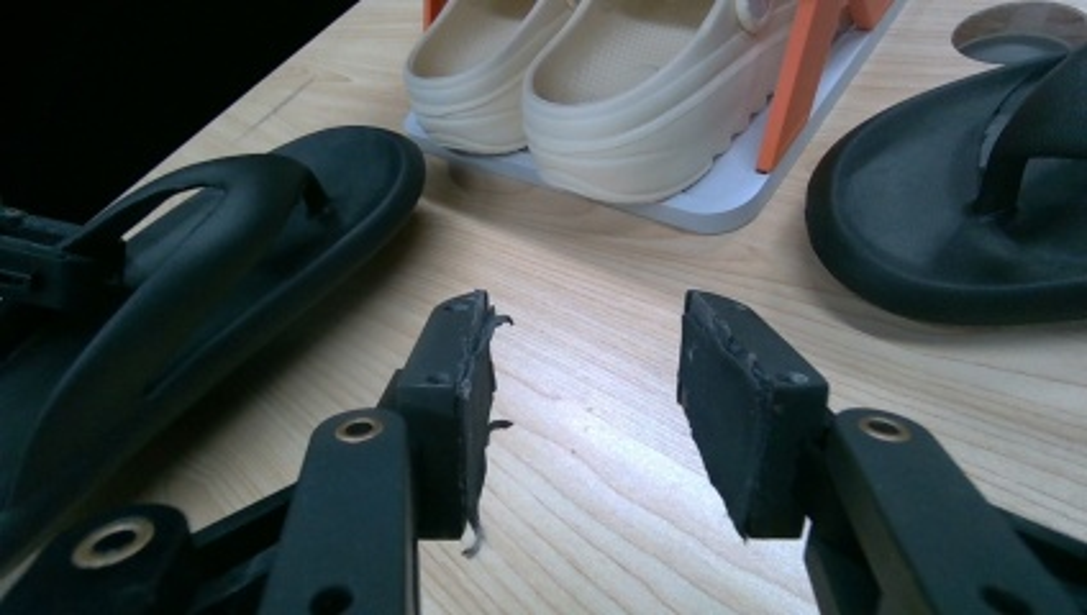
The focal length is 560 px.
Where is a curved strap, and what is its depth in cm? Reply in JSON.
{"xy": [1044, 134], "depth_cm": 16.4}
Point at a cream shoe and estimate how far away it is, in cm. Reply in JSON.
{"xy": [488, 34], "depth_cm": 31.7}
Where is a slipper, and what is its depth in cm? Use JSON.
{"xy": [949, 185], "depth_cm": 19.8}
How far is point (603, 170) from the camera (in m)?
0.232
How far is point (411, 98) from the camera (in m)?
0.297
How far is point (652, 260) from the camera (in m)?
0.246
